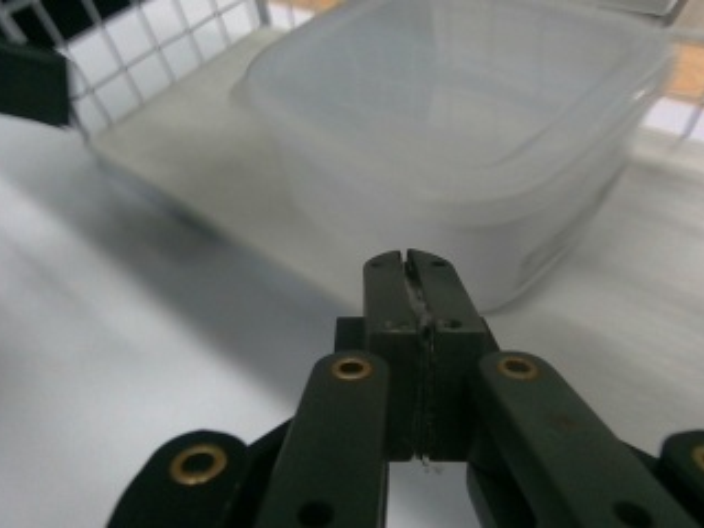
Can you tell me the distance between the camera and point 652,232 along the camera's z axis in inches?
7.13

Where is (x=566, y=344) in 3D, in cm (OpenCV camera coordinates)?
(7.2, 2.7, 15.8)

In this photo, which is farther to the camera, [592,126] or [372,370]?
[592,126]

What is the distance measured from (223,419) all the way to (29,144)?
0.837ft

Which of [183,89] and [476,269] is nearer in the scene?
[476,269]

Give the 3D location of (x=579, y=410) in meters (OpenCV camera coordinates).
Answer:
(0.029, 0.019, 0.060)

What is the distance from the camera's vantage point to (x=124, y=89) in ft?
1.12

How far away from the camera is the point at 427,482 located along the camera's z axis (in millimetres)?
154

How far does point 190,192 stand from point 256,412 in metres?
0.12

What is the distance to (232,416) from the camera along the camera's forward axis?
0.591 ft

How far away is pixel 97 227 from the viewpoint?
25.8 cm

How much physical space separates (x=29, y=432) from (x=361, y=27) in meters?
0.21

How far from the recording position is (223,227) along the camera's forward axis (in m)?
0.22

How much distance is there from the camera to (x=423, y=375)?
77mm

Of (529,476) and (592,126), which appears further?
(592,126)

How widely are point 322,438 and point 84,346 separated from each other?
0.19m

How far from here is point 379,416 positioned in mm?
60
